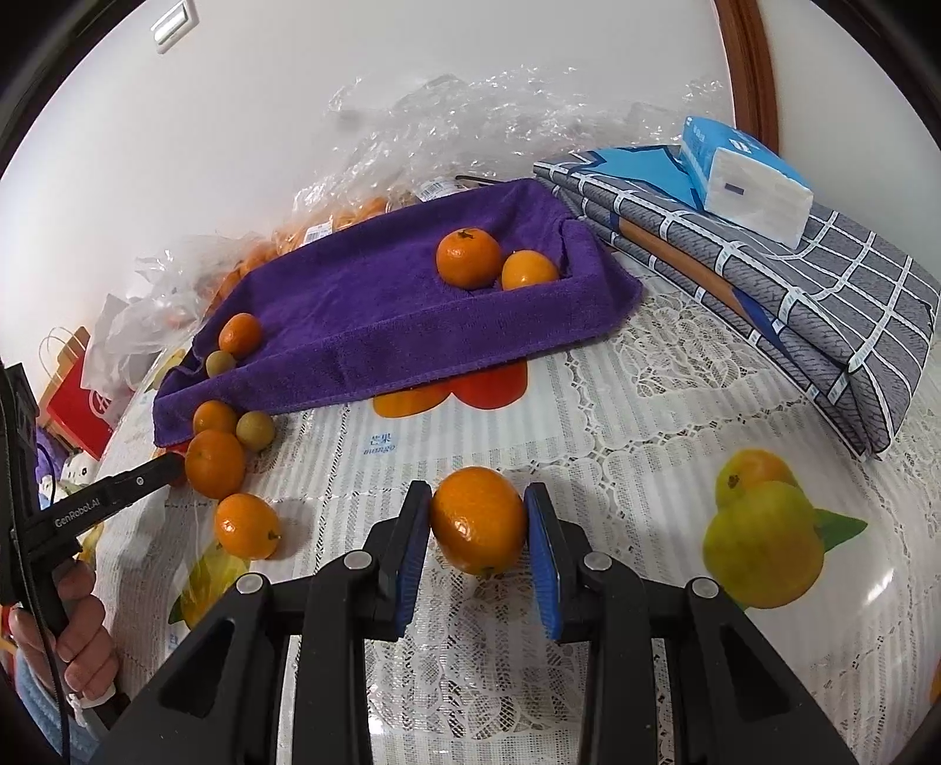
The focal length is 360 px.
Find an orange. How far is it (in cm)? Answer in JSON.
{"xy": [478, 520], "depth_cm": 10.1}
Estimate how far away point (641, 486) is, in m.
0.122
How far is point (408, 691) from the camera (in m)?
0.089
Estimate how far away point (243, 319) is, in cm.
25.3
